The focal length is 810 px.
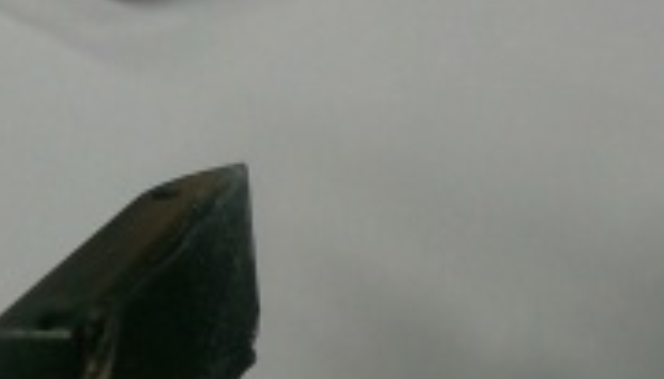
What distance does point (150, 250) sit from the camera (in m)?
0.080

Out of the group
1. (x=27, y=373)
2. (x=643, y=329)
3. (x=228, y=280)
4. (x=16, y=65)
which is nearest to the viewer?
(x=27, y=373)

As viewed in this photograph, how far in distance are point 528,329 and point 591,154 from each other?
0.045 metres

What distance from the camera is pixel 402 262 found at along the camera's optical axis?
17.1 cm

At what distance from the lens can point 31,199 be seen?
0.198 metres

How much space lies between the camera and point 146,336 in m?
0.076

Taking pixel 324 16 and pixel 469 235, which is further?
pixel 324 16

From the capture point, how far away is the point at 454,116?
18.8 cm

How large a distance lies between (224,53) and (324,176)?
4.8cm

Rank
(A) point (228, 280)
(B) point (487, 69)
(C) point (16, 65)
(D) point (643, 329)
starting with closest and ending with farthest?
(A) point (228, 280), (D) point (643, 329), (B) point (487, 69), (C) point (16, 65)

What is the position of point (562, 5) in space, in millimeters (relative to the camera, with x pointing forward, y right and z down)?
(200, 59, -47)

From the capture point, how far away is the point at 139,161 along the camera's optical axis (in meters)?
0.198

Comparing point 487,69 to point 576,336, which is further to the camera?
point 487,69

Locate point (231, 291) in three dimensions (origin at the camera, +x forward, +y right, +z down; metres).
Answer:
(0.095, -0.011, 0.011)

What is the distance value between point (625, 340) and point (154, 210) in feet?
0.332

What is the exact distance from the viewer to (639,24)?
0.193 m

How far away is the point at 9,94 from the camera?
0.714 ft

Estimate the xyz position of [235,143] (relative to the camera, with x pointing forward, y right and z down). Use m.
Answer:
(0.196, -0.021, -0.011)

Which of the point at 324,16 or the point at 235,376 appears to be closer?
the point at 235,376

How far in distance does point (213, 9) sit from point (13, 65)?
2.03 inches

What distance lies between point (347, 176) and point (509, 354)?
0.183ft

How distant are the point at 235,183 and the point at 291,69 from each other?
0.370 ft

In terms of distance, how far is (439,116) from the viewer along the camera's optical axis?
0.620 feet
